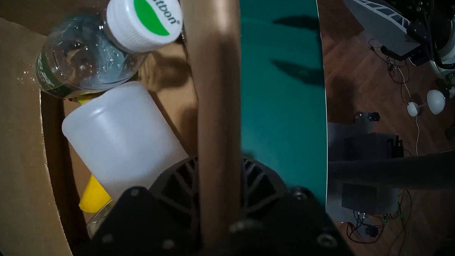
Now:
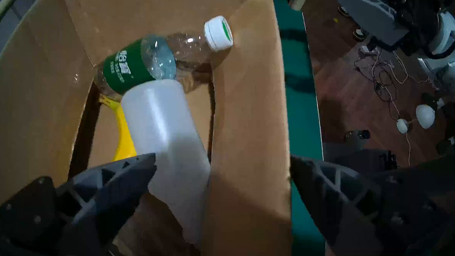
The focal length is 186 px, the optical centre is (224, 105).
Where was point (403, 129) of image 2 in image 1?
[413, 113]
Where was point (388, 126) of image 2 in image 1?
[398, 108]
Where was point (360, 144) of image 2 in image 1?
[368, 127]
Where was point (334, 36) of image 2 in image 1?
[350, 12]
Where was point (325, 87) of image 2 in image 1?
[338, 66]
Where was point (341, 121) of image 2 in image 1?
[351, 102]
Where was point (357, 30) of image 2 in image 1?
hidden
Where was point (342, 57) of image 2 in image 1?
[358, 34]
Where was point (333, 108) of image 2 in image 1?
[345, 88]
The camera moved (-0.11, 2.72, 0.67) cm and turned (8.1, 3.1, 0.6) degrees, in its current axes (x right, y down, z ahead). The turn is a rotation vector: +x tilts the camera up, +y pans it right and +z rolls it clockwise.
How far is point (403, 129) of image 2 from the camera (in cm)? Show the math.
In image 1: (413, 113)
Lens distortion: too large to triangulate
Estimated depth: about 124.6 cm
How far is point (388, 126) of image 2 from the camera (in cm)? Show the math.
In image 1: (398, 108)
Lens distortion: too large to triangulate
Estimated depth: about 125.5 cm
